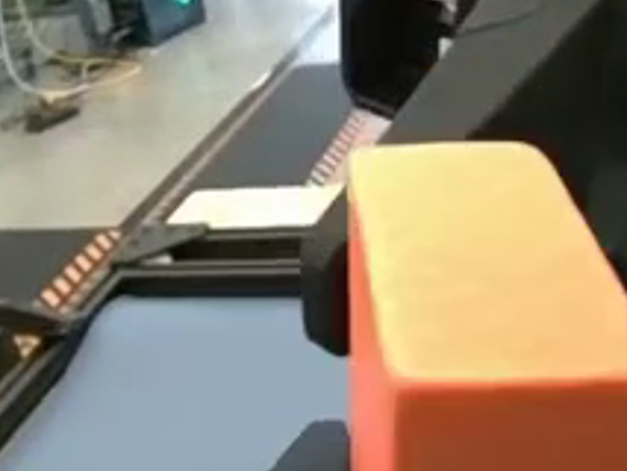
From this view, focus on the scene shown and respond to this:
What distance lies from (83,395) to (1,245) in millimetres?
2453

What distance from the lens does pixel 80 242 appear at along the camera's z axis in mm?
2825

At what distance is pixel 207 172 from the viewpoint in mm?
3125

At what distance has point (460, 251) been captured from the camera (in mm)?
67

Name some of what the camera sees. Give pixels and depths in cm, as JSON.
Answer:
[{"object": "red-orange brick-shaped block", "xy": [487, 366], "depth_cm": 5.6}]

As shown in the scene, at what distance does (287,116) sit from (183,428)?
2.95 metres

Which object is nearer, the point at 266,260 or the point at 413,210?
the point at 413,210

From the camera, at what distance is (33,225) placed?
9.874 feet

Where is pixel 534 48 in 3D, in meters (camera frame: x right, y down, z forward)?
(0.024, -0.020, 0.107)

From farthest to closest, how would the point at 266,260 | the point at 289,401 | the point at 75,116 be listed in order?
the point at 75,116, the point at 266,260, the point at 289,401

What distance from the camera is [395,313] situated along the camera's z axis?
61 millimetres

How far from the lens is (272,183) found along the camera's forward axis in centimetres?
296.1

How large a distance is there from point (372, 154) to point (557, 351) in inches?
1.17

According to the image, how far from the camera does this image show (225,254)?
0.72 meters

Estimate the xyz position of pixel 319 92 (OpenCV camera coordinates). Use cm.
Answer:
(2.3, -52.5, 361.5)

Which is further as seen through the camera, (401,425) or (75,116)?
(75,116)

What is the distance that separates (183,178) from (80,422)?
2.58 metres

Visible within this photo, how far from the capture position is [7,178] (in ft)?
11.25
